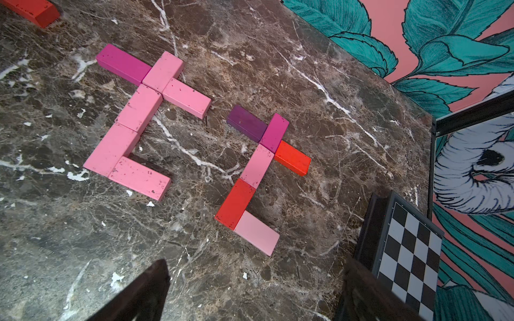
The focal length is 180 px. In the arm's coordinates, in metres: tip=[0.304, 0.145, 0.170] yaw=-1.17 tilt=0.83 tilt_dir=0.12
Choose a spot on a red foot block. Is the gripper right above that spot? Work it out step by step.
Red foot block: at (234, 205)
Going straight down, the gripper lands at: (220, 244)
Error right in the image ≈ 0.013 m
Error up in the image ≈ 0.047 m
Image right, in the arm's axes = (cos(yaw), sin(yaw)) = (cos(-1.17), sin(-1.17)) = (0.390, -0.921)
Image up, in the arm's axes = (-sin(yaw), cos(yaw)) = (0.921, 0.390)
Move = error right × image right + error up × image up = 0.013 × (0.390, -0.921) + 0.047 × (0.921, 0.390) = (0.048, 0.006) m
Goal = tip + move = (0.304, 0.145) + (0.048, 0.006) = (0.352, 0.151) m
Distance to move = √(0.048² + 0.006²) = 0.048 m
Lined up (within 0.02 m)? 0.048 ≥ 0.02, so no
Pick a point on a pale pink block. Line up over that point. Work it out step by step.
Pale pink block: at (252, 230)
Going straight down, the gripper lands at: (220, 244)
Error right in the image ≈ 0.039 m
Error up in the image ≈ 0.017 m
Image right, in the arm's axes = (cos(yaw), sin(yaw)) = (cos(-1.17), sin(-1.17)) = (0.390, -0.921)
Image up, in the arm's axes = (-sin(yaw), cos(yaw)) = (0.921, 0.390)
Move = error right × image right + error up × image up = 0.039 × (0.390, -0.921) + 0.017 × (0.921, 0.390) = (0.031, -0.029) m
Goal = tip + move = (0.304, 0.145) + (0.031, -0.029) = (0.335, 0.116) m
Distance to move = √(0.031² + (-0.029)²) = 0.042 m
Lined up already (within 0.02 m)? 0.042 ≥ 0.02, so no
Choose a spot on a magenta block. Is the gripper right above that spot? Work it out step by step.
Magenta block: at (122, 64)
Going straight down, the gripper lands at: (220, 244)
Error right in the image ≈ -0.150 m
Error up in the image ≈ 0.215 m
Image right, in the arm's axes = (cos(yaw), sin(yaw)) = (cos(-1.17), sin(-1.17)) = (0.390, -0.921)
Image up, in the arm's axes = (-sin(yaw), cos(yaw)) = (0.921, 0.390)
Move = error right × image right + error up × image up = -0.150 × (0.390, -0.921) + 0.215 × (0.921, 0.390) = (0.140, 0.222) m
Goal = tip + move = (0.304, 0.145) + (0.140, 0.222) = (0.444, 0.367) m
Distance to move = √(0.140² + 0.222²) = 0.262 m
Lined up (within 0.02 m)? 0.262 ≥ 0.02, so no
